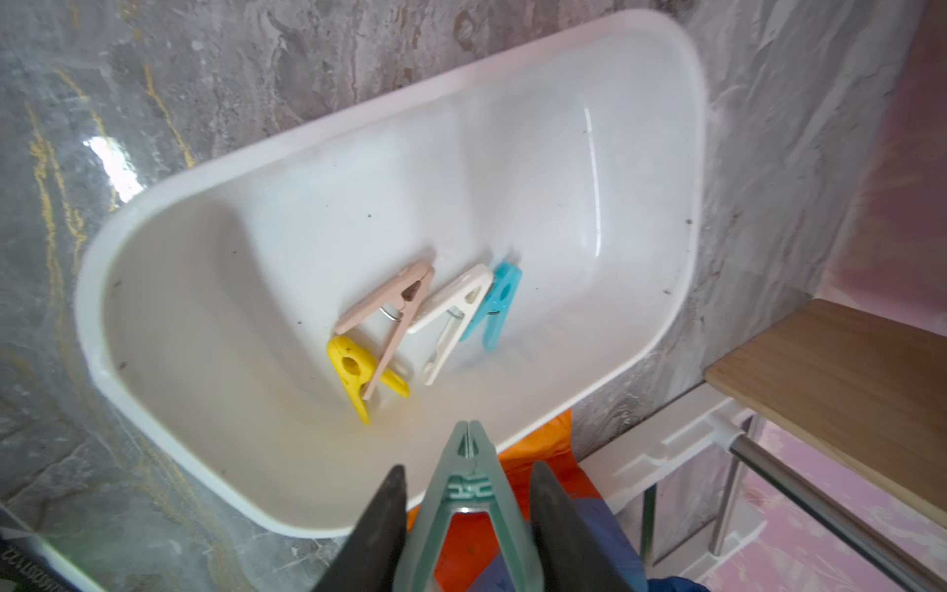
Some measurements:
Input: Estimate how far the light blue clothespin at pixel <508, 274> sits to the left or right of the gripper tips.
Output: Right by 2.4 cm
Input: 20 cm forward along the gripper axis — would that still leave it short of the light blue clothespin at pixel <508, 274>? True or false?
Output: False
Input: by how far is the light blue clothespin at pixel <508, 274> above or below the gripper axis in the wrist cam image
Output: Up by 0.4 cm
